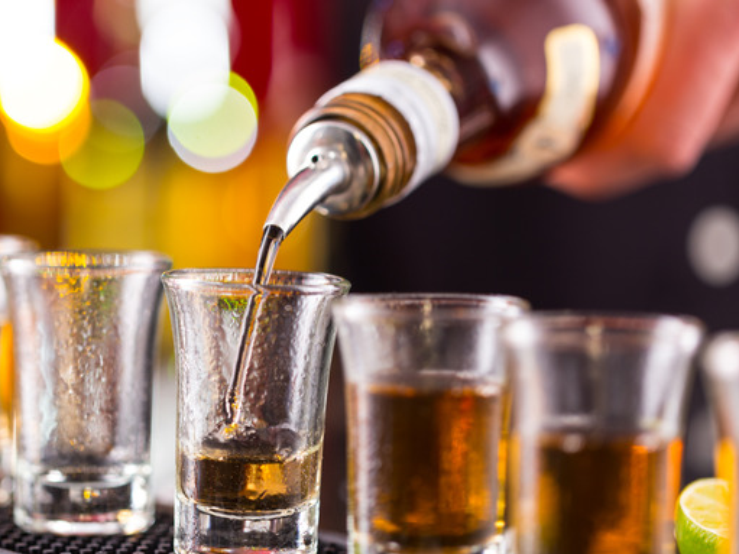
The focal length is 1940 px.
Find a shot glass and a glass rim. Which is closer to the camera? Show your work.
Shot glass: pixel (424, 437), depth ≈ 42.9 cm
Glass rim: pixel (245, 281), depth ≈ 48.0 cm
Depths: 42.9 < 48.0
Closer to the camera: shot glass
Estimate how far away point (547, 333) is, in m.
0.40
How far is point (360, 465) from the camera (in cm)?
43.6
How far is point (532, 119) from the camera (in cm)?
58.7
